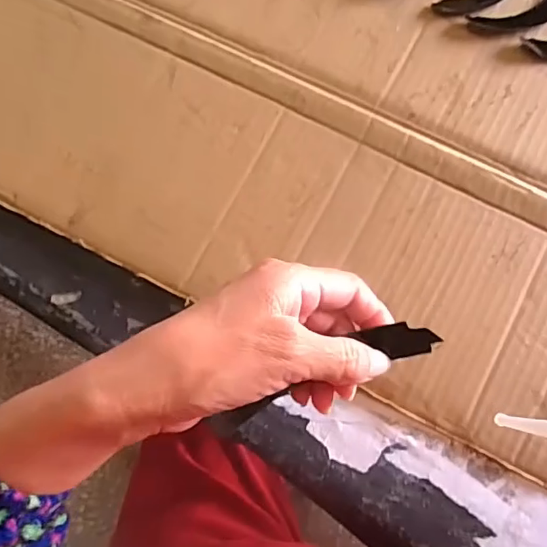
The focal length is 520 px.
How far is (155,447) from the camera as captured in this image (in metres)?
0.53

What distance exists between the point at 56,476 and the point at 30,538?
0.04 m

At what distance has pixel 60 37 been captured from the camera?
445 mm

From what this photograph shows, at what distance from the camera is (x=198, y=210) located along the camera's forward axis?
389mm

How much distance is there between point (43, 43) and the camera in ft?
1.46

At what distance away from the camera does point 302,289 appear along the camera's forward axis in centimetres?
22.8

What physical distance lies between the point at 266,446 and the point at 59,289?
19.2cm

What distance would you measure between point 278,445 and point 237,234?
0.498 ft

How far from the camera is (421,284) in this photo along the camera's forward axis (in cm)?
35.9

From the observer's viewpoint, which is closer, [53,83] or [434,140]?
[434,140]

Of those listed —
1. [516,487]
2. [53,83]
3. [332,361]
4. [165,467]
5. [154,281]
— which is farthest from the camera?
[165,467]

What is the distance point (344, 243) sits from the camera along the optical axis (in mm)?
370

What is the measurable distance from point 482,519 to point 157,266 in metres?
0.28

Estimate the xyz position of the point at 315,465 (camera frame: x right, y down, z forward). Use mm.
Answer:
(30, 131, 340)

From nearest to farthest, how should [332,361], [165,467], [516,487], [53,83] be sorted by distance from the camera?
[332,361], [516,487], [53,83], [165,467]

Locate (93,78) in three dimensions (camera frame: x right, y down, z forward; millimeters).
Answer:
(-138, -150, 434)

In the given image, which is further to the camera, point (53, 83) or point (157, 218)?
point (53, 83)

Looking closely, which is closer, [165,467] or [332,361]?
[332,361]

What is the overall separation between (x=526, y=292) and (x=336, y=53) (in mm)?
231

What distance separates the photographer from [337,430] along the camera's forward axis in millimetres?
344

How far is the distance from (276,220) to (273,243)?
0.057ft

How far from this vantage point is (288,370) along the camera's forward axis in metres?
0.21

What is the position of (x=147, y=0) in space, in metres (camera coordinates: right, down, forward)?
(-0.098, -0.215, 0.444)
